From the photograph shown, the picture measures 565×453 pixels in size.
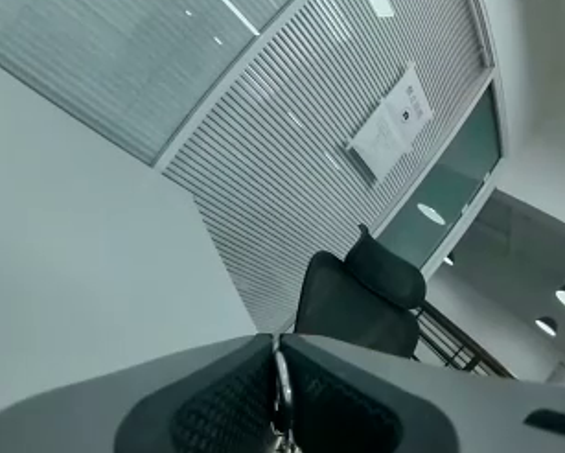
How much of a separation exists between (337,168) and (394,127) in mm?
327

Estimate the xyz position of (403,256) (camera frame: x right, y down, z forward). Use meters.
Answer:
(0.831, 0.215, 1.828)

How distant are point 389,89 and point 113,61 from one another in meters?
1.004

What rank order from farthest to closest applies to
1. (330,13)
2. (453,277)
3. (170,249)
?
(453,277) → (330,13) → (170,249)

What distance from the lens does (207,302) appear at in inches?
15.90

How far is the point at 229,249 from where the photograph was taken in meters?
1.058

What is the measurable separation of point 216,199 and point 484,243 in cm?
408.6

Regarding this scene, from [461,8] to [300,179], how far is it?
3.918 feet

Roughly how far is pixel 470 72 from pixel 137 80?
5.357ft

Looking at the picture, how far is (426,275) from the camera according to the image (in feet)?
7.058

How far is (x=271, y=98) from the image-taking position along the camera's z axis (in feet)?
2.728

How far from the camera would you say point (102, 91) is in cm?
59.2

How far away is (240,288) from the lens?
1196 mm

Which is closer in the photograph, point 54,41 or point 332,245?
point 54,41

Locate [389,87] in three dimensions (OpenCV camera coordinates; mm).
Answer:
(446, -570, 1029)

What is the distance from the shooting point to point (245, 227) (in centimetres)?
104.2

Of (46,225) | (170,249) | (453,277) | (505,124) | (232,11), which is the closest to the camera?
(46,225)

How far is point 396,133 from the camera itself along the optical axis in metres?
1.148

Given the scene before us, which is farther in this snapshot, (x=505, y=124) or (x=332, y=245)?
(x=505, y=124)

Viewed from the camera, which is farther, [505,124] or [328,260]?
[505,124]

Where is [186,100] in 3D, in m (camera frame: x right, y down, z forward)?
(-0.272, -0.357, 0.717)

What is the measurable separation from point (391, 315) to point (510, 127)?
199.0 centimetres

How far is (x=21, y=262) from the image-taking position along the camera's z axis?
0.658 ft
